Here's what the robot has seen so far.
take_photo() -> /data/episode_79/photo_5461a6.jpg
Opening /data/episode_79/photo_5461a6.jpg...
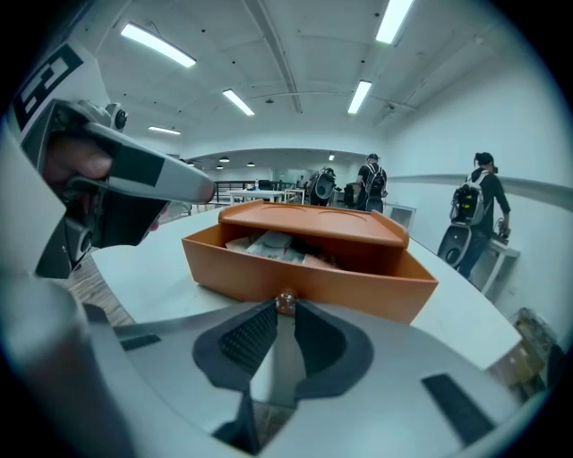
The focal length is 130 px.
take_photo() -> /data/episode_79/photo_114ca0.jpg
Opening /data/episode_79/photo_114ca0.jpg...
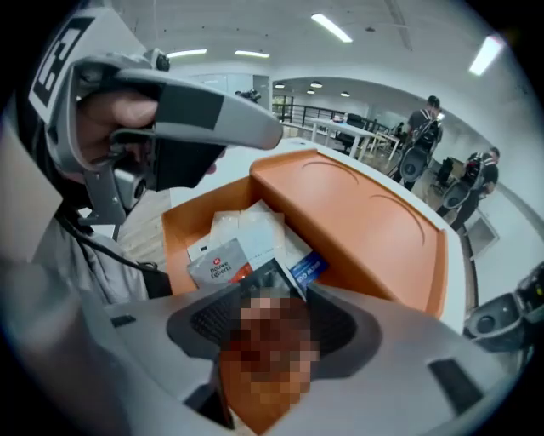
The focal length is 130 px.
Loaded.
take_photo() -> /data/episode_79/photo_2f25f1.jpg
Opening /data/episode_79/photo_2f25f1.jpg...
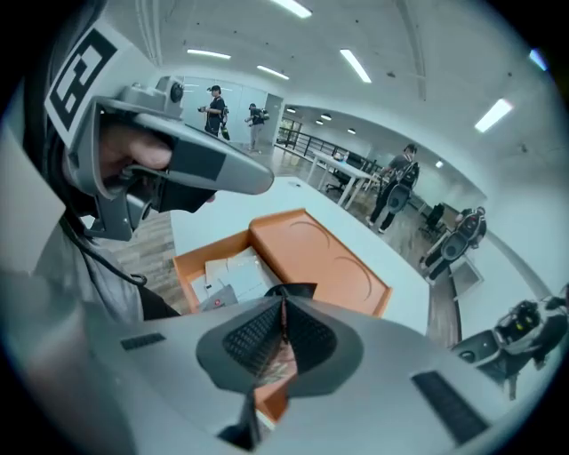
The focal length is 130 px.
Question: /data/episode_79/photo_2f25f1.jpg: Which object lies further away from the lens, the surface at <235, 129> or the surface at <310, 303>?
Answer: The surface at <235, 129>.

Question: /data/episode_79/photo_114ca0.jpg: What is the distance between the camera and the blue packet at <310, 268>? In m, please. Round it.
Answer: 0.12 m.

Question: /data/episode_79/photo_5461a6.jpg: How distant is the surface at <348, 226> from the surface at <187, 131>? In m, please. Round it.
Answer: 6.67 m.

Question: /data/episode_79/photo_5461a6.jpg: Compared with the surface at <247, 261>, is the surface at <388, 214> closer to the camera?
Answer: No.

